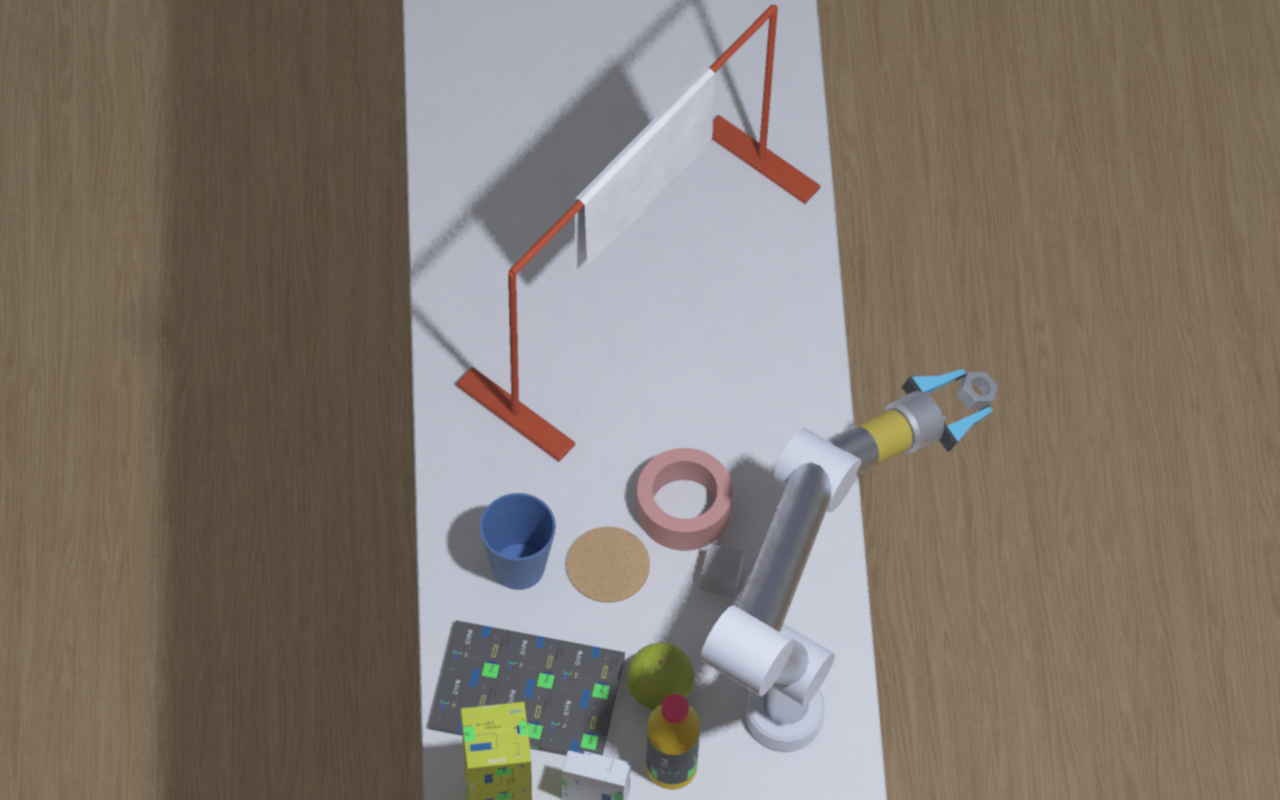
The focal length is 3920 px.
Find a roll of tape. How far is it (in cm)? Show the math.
Pixel: (688, 470)
Edge pixels: (685, 448), (685, 550)
Size in the image = 550 - 448 = 102 px
Real size ~ 12.1 cm
Distance from the camera = focal length * real size / size in the image = 3920 * 12.1 / 102 = 465.0 cm
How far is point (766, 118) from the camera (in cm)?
474.9
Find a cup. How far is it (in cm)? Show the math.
Pixel: (518, 538)
Edge pixels: (518, 493), (518, 589)
Size in the image = 589 - 493 = 96 px
Real size ~ 11.2 cm
Distance from the camera = focal length * real size / size in the image = 3920 * 11.2 / 96 = 457.3 cm
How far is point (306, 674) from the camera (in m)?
5.54
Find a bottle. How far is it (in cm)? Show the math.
Pixel: (673, 743)
Edge pixels: (647, 740), (698, 743)
Size in the image = sqrt((698 - 647)**2 + (743 - 740)**2) = 51 px
Real size ~ 5.6 cm
Distance from the camera = focal length * real size / size in the image = 3920 * 5.6 / 51 = 430.4 cm
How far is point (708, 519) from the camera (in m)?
4.55
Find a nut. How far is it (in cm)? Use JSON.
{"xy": [972, 397], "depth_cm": 447.9}
